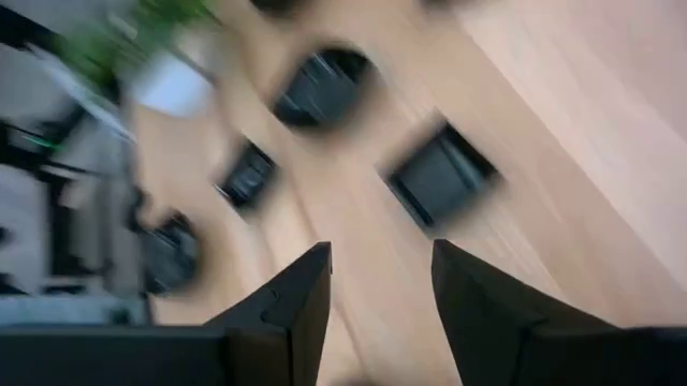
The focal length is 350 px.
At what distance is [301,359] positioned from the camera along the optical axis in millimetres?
67

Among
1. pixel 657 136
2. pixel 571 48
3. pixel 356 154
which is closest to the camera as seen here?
pixel 657 136

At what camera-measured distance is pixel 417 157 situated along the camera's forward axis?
0.832 feet

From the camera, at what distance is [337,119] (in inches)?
11.86

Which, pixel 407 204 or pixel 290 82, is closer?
pixel 407 204

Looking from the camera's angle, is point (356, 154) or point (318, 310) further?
point (356, 154)

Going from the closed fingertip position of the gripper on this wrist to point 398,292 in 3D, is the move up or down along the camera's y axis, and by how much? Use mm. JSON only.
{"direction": "down", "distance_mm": 49}

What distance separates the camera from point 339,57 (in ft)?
0.990

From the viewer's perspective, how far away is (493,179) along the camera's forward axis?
0.227 m

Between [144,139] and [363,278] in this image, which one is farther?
[144,139]

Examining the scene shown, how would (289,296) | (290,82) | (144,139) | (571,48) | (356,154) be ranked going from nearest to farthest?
(289,296)
(571,48)
(356,154)
(290,82)
(144,139)

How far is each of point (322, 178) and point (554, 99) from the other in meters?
0.179

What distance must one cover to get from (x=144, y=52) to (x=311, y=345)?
0.430 meters

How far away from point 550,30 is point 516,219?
0.128 m

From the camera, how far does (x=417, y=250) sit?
0.801 feet

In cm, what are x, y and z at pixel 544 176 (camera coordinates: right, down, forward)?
(12.2, -1.2, 21.2)

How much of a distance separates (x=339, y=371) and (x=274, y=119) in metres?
0.234

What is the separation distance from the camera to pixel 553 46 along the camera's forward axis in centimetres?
22.4

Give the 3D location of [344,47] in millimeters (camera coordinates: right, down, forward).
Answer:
(-1, -131, 305)

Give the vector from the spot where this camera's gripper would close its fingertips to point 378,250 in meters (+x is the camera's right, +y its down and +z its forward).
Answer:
(0.014, 0.022, 0.150)

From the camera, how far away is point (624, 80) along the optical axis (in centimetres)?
20.0

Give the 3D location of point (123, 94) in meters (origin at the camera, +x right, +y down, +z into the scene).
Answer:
(-0.341, -0.156, 0.529)

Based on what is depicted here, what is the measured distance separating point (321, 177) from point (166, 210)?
225 mm

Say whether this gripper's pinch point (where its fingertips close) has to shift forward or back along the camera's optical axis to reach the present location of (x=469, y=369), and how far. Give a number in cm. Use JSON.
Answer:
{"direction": "back", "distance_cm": 2.9}

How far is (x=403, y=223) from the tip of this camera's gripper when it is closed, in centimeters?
14.8

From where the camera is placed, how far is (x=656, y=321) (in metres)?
0.173

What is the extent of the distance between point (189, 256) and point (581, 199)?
0.338m
